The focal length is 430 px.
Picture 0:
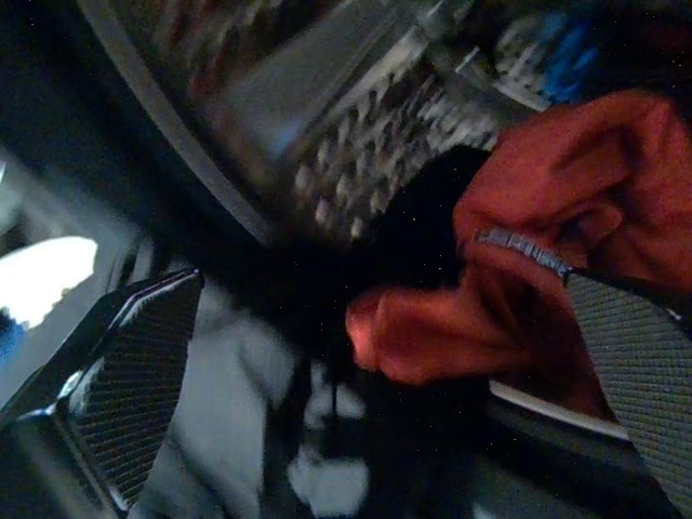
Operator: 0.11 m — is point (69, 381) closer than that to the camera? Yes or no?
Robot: yes
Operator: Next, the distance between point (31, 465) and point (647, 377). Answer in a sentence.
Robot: A string stretched from point (31, 465) to point (647, 377) would measure 0.102 m.
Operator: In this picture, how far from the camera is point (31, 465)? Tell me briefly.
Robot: The scene depth at point (31, 465) is 0.057 m.
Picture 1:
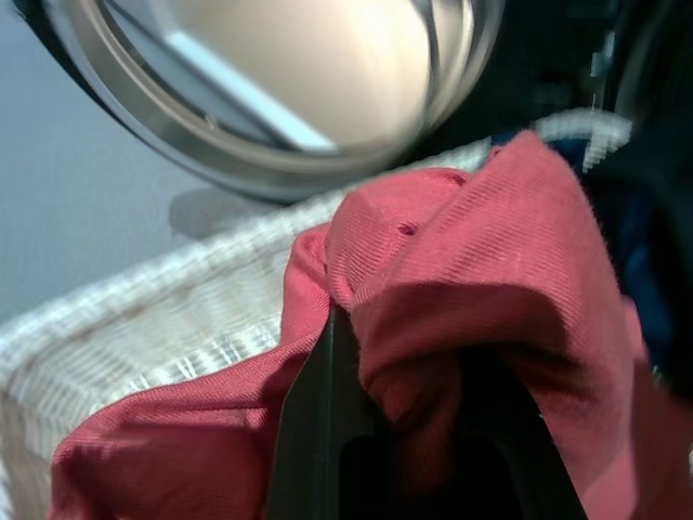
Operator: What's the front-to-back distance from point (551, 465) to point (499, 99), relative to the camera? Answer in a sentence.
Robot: Measured from the camera, point (499, 99) sits behind point (551, 465) by 0.251 m.
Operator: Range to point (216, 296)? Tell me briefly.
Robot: The camera sees point (216, 296) at a depth of 0.232 m.
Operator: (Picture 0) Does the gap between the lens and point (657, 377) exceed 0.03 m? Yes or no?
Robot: yes
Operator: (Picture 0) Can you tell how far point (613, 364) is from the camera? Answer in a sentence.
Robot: From the look of it, point (613, 364) is 0.087 m from the camera.
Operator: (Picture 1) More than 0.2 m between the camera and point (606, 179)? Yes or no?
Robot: yes
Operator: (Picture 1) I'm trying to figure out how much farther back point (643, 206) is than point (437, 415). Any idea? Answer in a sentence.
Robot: Subtracting the depth of point (437, 415) from that of point (643, 206) gives 0.188 m.
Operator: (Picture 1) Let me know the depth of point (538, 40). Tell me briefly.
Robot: The depth of point (538, 40) is 0.274 m.
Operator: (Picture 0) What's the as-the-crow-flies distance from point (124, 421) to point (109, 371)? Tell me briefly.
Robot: The 3D distance between point (124, 421) and point (109, 371) comes to 0.011 m.
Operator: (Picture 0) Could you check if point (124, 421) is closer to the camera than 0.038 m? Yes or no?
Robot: no
